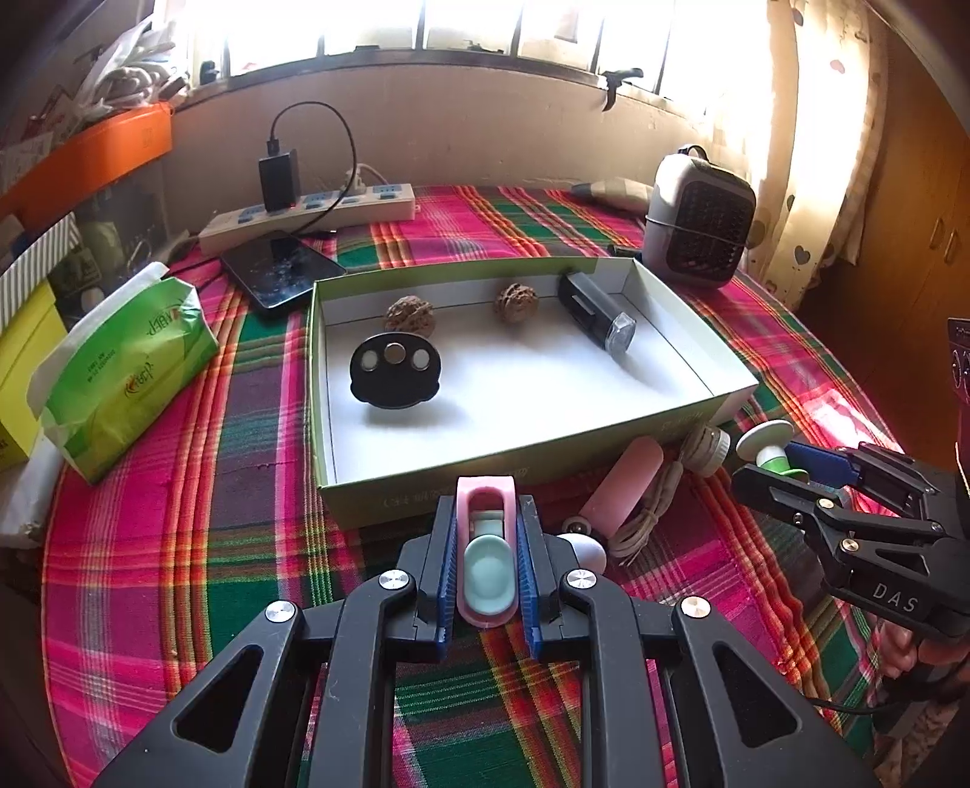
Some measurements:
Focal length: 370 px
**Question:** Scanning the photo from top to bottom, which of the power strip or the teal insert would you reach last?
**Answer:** the teal insert

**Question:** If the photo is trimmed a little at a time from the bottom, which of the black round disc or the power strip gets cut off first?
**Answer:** the black round disc

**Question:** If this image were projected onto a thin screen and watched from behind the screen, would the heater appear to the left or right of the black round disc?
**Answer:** left

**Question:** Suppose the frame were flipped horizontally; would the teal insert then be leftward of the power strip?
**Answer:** yes

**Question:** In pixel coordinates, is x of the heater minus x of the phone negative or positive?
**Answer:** positive

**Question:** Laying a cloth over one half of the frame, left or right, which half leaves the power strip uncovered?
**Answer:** right

